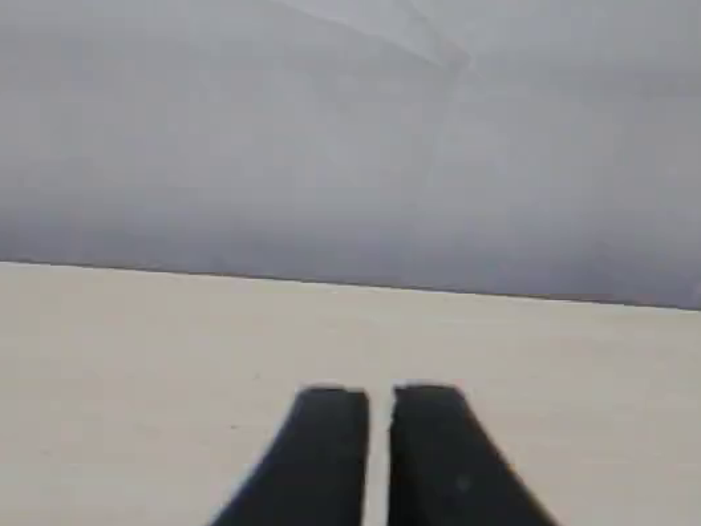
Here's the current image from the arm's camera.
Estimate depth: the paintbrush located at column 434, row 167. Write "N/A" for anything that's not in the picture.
N/A
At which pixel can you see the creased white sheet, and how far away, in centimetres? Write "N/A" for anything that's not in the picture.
column 174, row 29, 70.3 centimetres
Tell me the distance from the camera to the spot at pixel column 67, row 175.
74.1 centimetres or so.
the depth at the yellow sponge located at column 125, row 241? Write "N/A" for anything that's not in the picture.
N/A
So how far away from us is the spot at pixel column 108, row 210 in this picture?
It's about 75.0 centimetres away.
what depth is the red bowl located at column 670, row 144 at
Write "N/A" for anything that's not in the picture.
N/A
